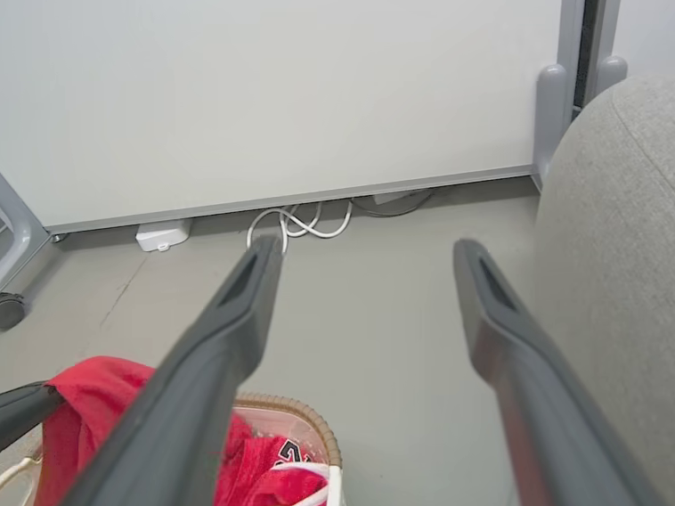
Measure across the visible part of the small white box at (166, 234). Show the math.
Actual size ≈ 9.8 cm
Opposite edges: (136, 239), (188, 232)
Apparent size = √((188 − 136)² + (239 − 232)²) = 52 px
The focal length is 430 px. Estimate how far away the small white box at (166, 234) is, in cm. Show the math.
Depth = focal length × actual size / apparent size = 430 × 9.8 / 52 = 81.0 cm
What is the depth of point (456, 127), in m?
0.665
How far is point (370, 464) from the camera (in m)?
0.470
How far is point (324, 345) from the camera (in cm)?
60.0
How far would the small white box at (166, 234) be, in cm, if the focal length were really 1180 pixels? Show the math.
Depth = focal length × actual size / apparent size = 1180 × 9.8 / 52 = 222.4 cm
